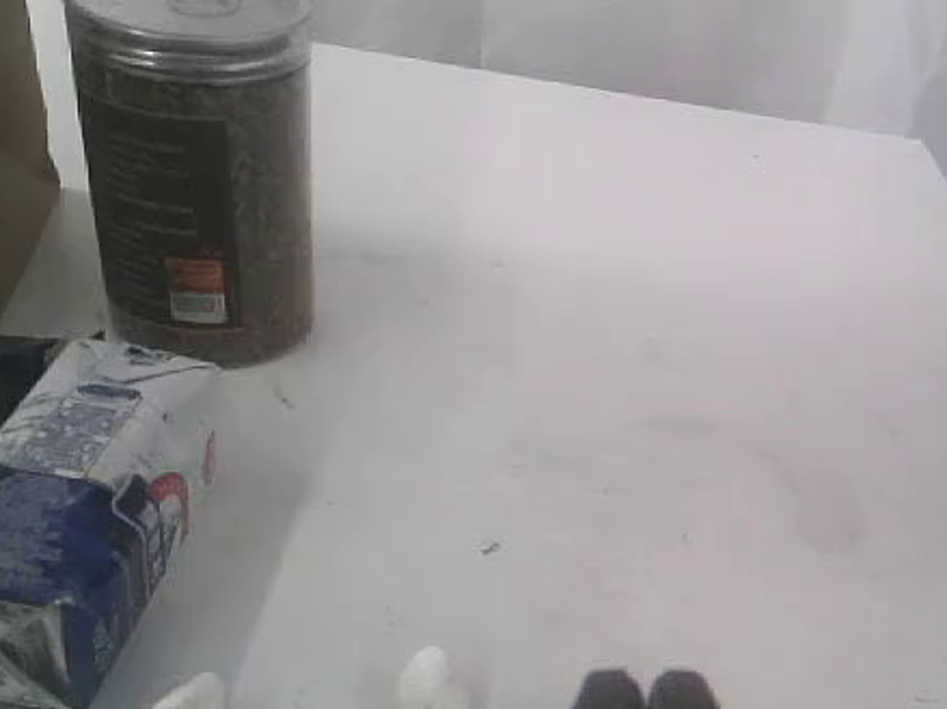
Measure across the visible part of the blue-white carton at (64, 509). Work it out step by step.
Real size ≈ 10.8 cm
Edge pixels: (21, 708), (101, 342)
Apparent size = √((101 − 21)² + (708 − 342)²) = 375 px
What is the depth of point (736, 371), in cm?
45.2
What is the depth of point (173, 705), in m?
0.26
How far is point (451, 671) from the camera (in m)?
0.30
